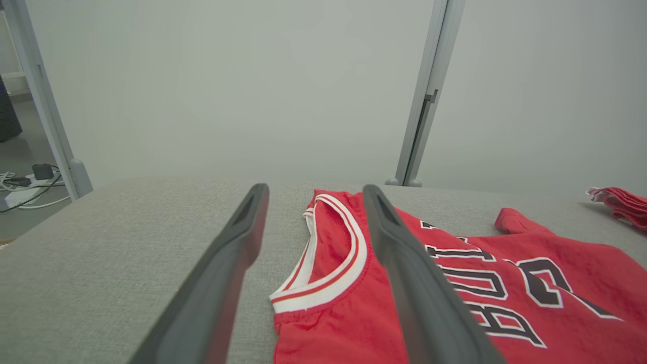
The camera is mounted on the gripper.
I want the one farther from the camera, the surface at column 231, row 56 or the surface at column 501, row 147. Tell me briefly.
It's the surface at column 501, row 147.
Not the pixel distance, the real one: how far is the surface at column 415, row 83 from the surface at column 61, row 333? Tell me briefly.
Around 0.718 m.
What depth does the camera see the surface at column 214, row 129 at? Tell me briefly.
That's 0.672 m.
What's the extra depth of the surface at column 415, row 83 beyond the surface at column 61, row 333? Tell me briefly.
Close to 0.445 m.
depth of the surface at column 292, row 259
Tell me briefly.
Close to 0.261 m.
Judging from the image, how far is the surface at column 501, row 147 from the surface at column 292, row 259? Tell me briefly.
It comes to 0.712 m.
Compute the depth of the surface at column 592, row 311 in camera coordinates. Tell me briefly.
Looks like 0.193 m.
